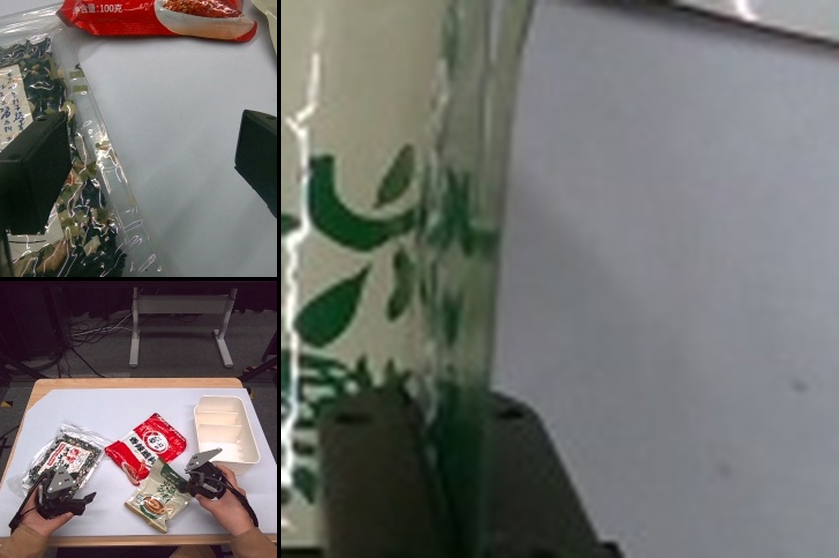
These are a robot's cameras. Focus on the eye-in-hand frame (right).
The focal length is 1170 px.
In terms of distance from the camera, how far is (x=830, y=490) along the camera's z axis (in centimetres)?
13.6

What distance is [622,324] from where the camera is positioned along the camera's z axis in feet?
0.467

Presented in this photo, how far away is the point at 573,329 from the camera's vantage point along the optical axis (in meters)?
0.142

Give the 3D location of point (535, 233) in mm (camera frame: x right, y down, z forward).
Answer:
(-4, -5, 146)

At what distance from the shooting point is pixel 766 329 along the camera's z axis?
0.471 ft

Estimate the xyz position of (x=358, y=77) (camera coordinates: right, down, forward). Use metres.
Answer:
(-0.025, -0.025, 0.144)

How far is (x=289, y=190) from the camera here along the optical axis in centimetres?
13.9

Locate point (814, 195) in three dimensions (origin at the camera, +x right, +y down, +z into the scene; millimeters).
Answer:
(29, -10, 151)

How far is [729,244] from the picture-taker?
0.148 meters

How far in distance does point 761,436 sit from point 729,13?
5.6 cm

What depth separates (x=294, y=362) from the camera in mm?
130

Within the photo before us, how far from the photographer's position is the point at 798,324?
0.144 m

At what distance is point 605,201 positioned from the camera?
14.9 centimetres
